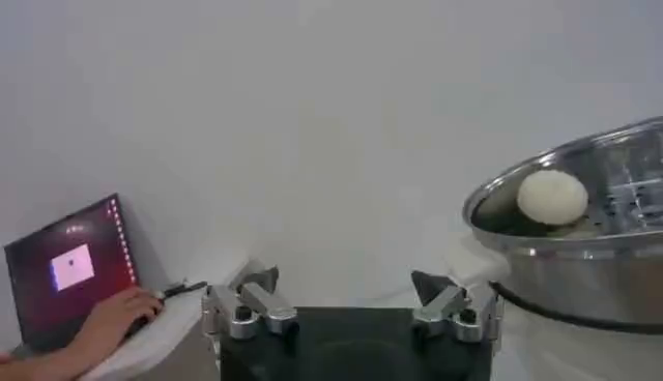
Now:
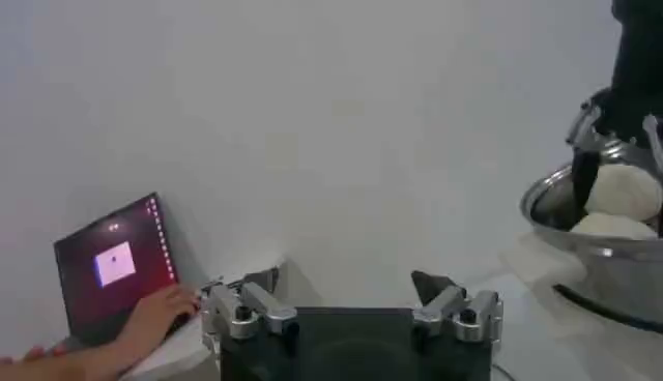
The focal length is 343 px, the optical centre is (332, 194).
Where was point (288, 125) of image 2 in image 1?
[253, 128]
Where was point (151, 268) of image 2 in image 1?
[111, 271]
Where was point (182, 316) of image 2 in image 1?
[140, 319]
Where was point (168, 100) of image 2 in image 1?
[130, 100]
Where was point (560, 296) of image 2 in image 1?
[494, 293]
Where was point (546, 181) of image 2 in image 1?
[487, 187]
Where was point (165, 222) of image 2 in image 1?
[126, 223]
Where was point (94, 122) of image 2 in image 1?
[50, 120]
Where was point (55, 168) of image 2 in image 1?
[5, 167]
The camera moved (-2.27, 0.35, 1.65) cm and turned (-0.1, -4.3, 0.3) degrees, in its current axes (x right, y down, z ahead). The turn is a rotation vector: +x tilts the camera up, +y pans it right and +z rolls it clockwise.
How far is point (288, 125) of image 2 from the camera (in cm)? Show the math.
Match in image 1: (253, 128)
Lens distortion: small
Without the rotation = (253, 128) rotated by (0.1, 4.3, -0.3) degrees = (279, 129)
Parallax in x = 279 − 288 = -9 px, too small to triangulate
Depth ≈ 72.9 cm
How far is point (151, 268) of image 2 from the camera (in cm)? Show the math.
Match in image 1: (111, 271)
Lens distortion: small
Without the rotation = (111, 271) rotated by (0.1, 4.3, -0.3) degrees = (146, 268)
Parallax in x = 146 − 151 = -5 px, too small to triangulate
Depth ≈ 81.7 cm
